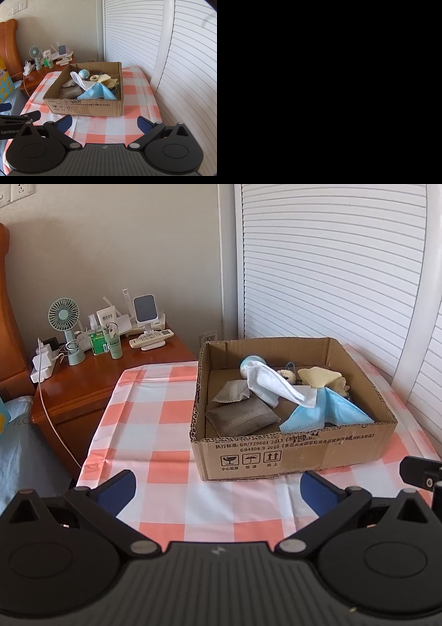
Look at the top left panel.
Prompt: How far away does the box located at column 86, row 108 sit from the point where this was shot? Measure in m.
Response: Roughly 0.286m.

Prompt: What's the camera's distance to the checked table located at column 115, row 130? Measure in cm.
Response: Roughly 28.0cm.

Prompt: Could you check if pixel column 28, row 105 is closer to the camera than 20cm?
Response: No.

